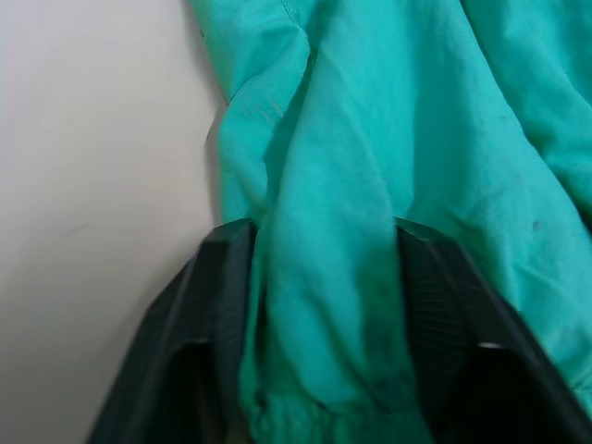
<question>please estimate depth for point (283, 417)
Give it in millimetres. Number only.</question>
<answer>75</answer>
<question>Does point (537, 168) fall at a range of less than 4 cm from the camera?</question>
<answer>No</answer>
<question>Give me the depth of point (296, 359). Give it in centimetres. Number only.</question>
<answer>7.5</answer>
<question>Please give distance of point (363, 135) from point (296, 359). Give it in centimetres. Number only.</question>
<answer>5.6</answer>
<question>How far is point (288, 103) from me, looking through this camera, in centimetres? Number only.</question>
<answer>10.6</answer>
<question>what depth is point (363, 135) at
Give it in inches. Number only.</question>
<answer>3.7</answer>
